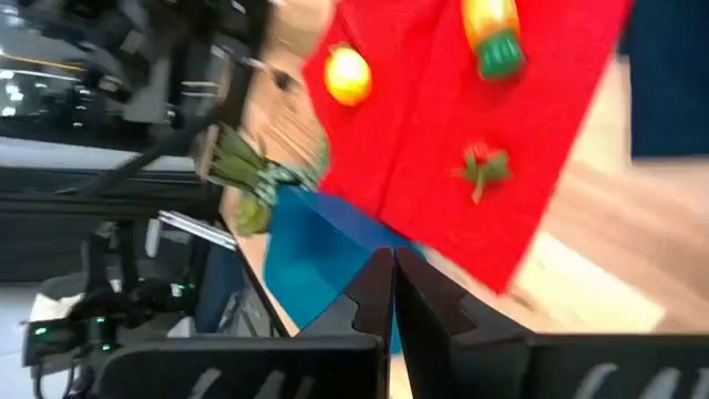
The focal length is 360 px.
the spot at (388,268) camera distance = 0.088 metres
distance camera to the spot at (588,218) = 0.233 metres
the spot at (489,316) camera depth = 0.064 metres
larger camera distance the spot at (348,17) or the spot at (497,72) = the spot at (348,17)
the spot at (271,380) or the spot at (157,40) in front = the spot at (271,380)
